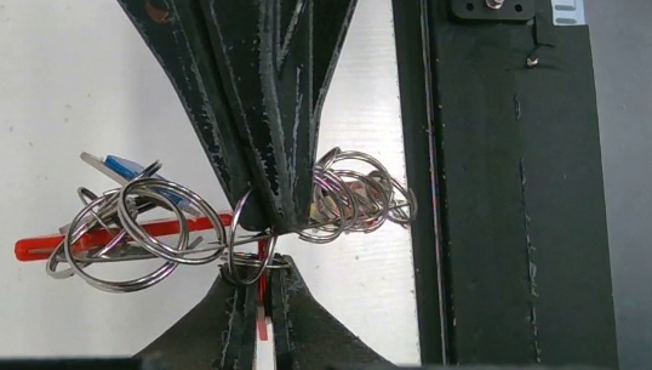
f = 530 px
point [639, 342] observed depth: 420 mm
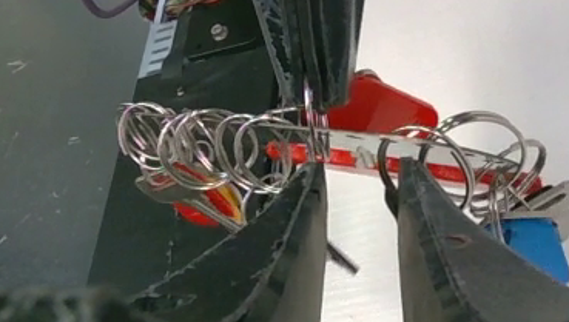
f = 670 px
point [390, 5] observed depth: 474 mm
